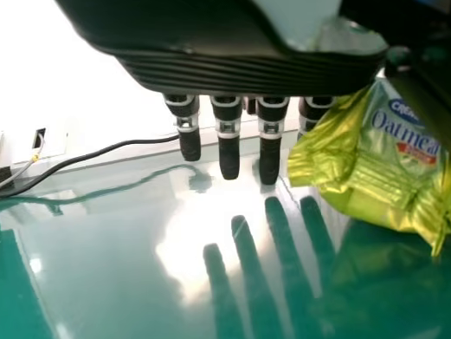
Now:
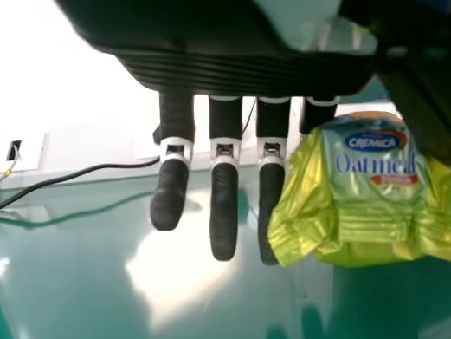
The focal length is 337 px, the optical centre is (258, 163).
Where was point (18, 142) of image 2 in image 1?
[43, 130]
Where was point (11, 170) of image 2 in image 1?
[38, 156]
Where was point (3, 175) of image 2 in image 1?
[29, 162]
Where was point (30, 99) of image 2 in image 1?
[51, 88]
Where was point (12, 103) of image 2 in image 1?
[34, 94]
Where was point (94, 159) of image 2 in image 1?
[119, 138]
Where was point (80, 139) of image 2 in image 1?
[103, 120]
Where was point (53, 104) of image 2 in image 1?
[74, 90]
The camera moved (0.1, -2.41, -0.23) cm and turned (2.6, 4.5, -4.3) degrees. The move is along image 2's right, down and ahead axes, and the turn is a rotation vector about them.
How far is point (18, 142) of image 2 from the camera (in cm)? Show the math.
In image 1: (43, 130)
Lens distortion: too large to triangulate
Depth by eye ≈ 40.1 cm
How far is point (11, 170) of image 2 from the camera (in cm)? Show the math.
In image 1: (38, 156)
Lens distortion: too large to triangulate
Depth by eye ≈ 36.7 cm
